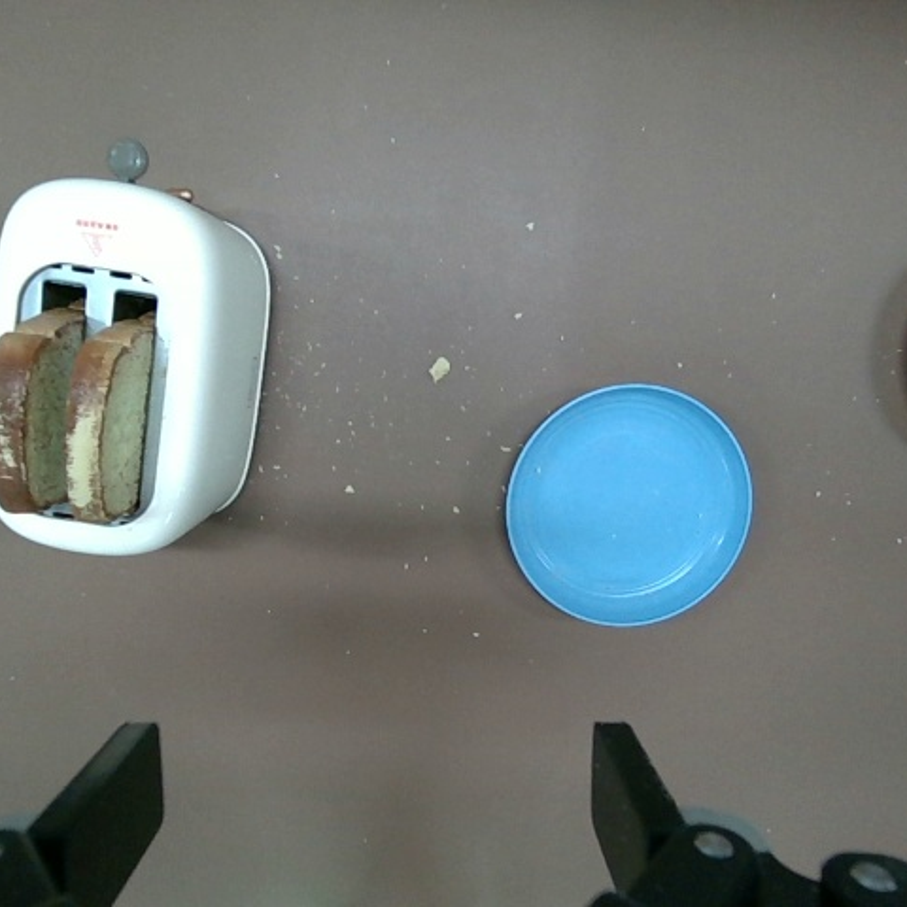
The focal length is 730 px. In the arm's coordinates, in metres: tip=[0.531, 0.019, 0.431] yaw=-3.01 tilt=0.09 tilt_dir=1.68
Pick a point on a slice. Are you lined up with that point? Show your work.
Slice: at (34, 354)
Spot straight below the gripper: (414, 441)
Error right in the image ≈ -0.185 m
Error up in the image ≈ 0.081 m
Image right, in the arm's axes = (cos(yaw), sin(yaw)) = (cos(-3.01), sin(-3.01)) = (-0.991, -0.131)
Image up, in the arm's axes = (-sin(yaw), cos(yaw)) = (0.131, -0.991)
Move = error right * image right + error up * image up = -0.185 * (-0.991, -0.131) + 0.081 * (0.131, -0.991) = (0.194, -0.056) m
New position = tip + move = (0.531, 0.019) + (0.194, -0.056) = (0.725, -0.037) m
Length of the move = sqrt(0.194^2 + (-0.056)^2) = 0.202 m
Lined up (within 0.02 m)? 0.202 >= 0.02, so no
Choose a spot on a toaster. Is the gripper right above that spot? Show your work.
Toaster: at (131, 250)
Spot straight below the gripper: (414, 441)
Error right in the image ≈ -0.154 m
Error up in the image ≈ 0.136 m
Image right, in the arm's axes = (cos(yaw), sin(yaw)) = (cos(-3.01), sin(-3.01)) = (-0.991, -0.131)
Image up, in the arm's axes = (-sin(yaw), cos(yaw)) = (0.131, -0.991)
Move = error right * image right + error up * image up = -0.154 * (-0.991, -0.131) + 0.136 * (0.131, -0.991) = (0.170, -0.115) m
New position = tip + move = (0.531, 0.019) + (0.170, -0.115) = (0.701, -0.096) m
Length of the move = sqrt(0.170^2 + (-0.115)^2) = 0.205 m
Lined up (within 0.02 m)? 0.205 >= 0.02, so no
